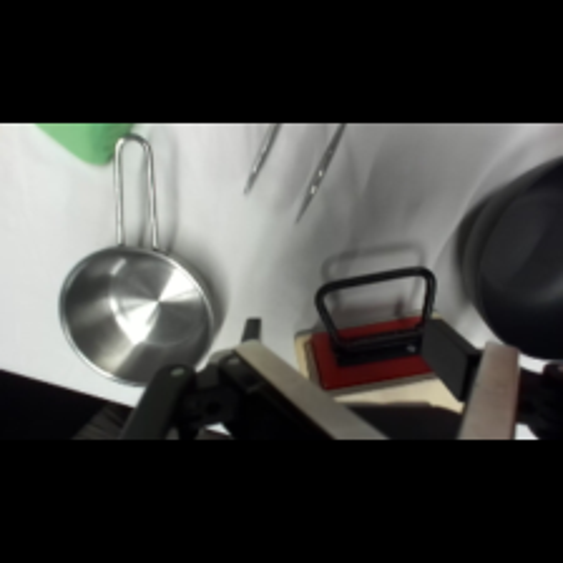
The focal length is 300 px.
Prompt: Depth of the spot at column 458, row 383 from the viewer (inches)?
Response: 4.6 in

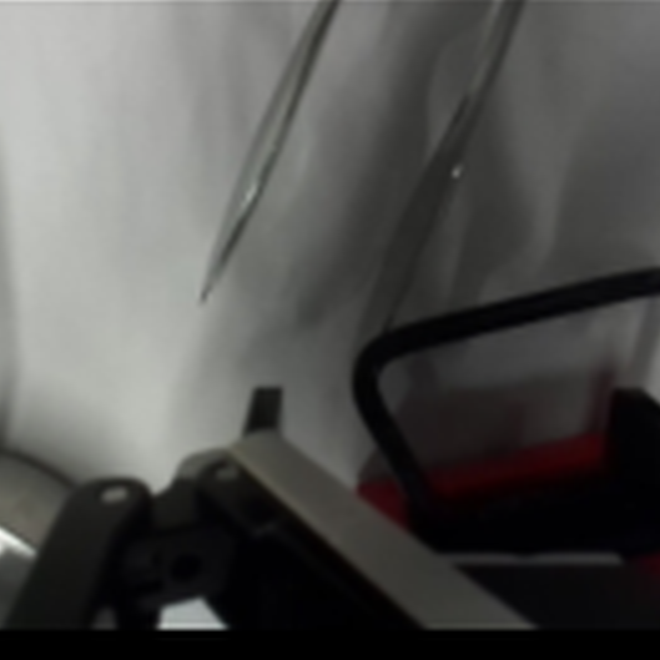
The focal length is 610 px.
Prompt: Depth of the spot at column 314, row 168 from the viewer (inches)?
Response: 7.3 in

